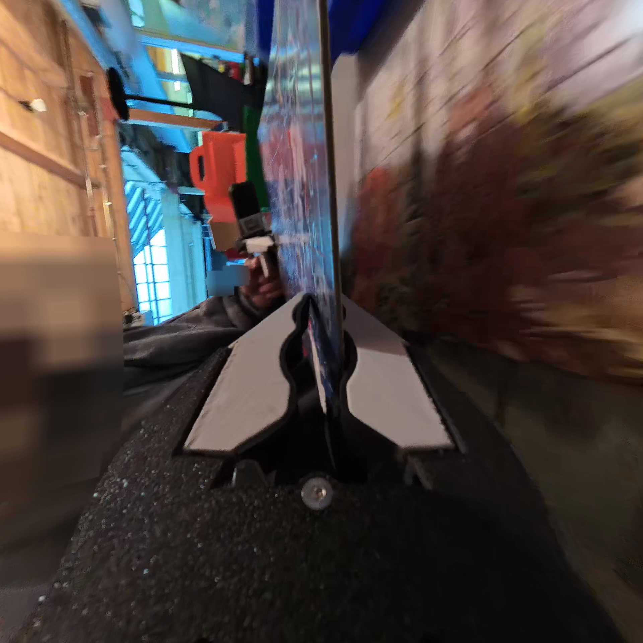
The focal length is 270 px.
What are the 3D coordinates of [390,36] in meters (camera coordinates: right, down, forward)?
(0.057, -0.232, 0.220)

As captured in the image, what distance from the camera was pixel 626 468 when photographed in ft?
0.301

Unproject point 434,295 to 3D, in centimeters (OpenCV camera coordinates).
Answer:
(7.5, -1.7, 17.9)

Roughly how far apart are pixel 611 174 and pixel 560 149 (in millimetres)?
23

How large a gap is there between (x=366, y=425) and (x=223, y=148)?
4.421 feet

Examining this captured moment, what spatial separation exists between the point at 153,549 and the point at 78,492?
39.2 centimetres

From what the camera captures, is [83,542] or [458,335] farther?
[458,335]

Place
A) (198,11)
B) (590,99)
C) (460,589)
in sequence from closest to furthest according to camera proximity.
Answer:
(460,589) < (590,99) < (198,11)

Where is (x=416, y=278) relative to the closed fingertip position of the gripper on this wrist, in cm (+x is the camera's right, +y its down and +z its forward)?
(7.1, -1.7, 4.5)

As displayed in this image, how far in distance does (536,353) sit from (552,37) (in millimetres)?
127

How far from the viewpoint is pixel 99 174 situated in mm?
4809

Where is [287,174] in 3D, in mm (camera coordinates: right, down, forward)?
(-20, -84, 155)

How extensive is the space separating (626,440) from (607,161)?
3.73 inches

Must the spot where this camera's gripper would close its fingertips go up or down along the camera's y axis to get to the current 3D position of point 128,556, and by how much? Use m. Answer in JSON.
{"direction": "down", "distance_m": 0.053}

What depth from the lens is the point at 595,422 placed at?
0.325ft

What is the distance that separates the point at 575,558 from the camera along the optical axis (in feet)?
0.349

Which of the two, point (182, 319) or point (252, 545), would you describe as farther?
point (182, 319)

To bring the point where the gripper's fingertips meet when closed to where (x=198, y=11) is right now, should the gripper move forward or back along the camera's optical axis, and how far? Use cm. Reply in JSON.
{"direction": "forward", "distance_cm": 32.7}

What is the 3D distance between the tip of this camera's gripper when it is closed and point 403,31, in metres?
0.218

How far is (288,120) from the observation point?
0.129 meters

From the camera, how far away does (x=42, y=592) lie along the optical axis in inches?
10.03

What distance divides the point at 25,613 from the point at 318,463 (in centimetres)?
28.8

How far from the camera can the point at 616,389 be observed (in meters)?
0.093

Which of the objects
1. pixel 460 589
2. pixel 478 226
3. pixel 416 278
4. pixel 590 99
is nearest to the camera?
pixel 460 589

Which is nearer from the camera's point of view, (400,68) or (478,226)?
(478,226)

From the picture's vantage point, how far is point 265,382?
0.080m

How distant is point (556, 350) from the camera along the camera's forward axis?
110 mm
